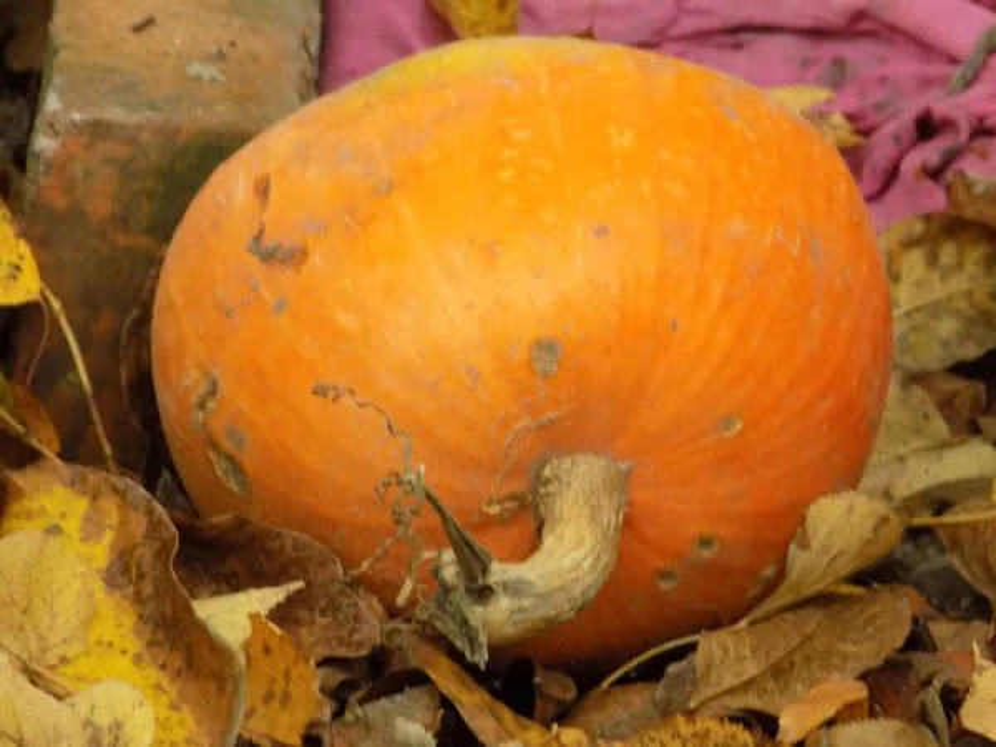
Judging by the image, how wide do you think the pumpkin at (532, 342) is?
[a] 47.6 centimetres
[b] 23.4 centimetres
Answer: b
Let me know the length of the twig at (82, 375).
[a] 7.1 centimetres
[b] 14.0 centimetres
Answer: a
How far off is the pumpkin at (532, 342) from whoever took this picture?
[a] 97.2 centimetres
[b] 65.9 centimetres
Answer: b
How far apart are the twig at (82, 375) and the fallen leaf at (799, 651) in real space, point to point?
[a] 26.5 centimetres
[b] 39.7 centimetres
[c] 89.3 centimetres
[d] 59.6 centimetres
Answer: a
